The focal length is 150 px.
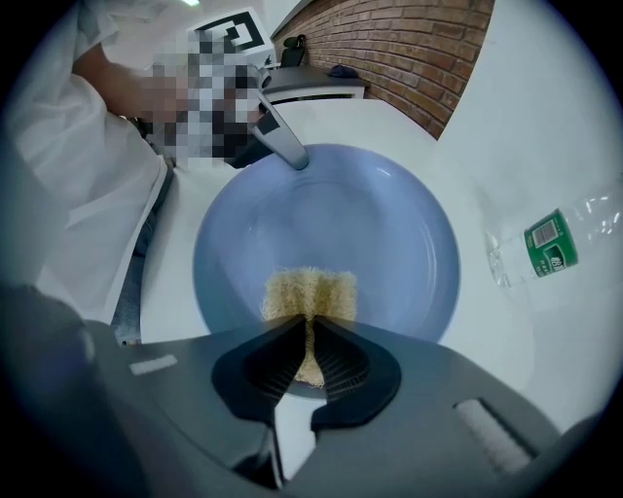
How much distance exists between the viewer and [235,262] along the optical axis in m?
0.139

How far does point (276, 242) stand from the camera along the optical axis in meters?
0.155

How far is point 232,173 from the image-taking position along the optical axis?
213mm

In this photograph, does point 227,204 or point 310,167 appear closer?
point 227,204

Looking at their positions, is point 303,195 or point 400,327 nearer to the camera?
point 400,327

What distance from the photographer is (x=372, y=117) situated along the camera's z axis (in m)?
0.278

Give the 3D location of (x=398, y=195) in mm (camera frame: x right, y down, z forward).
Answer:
(106, -58, 155)

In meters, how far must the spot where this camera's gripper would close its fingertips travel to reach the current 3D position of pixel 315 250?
0.068

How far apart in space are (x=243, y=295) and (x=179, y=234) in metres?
0.147

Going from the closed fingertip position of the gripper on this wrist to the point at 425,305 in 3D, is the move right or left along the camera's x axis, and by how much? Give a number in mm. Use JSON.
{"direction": "right", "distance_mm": 108}

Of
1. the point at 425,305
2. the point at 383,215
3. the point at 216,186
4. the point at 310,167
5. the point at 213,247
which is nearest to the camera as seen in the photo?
the point at 425,305

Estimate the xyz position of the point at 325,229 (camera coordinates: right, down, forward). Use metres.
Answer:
(0.018, -0.017, 0.163)

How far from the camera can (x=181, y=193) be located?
208mm

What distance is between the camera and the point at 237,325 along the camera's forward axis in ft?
0.356

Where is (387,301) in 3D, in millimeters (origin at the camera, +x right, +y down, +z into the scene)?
(72, 53, 121)

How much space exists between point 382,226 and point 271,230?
0.410ft

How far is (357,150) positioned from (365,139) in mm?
118

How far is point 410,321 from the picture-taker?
10.2 cm

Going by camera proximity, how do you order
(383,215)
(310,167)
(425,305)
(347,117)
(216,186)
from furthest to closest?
(347,117) → (216,186) → (310,167) → (383,215) → (425,305)

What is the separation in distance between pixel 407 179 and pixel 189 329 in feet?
0.999

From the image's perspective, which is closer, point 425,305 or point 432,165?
point 425,305

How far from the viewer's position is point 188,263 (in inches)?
6.03

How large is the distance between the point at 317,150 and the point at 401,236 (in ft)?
0.480

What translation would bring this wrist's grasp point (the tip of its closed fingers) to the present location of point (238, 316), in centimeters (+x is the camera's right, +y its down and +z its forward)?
(-5.5, 1.1, 0.8)

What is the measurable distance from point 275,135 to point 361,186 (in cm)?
11.7

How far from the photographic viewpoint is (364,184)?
172mm
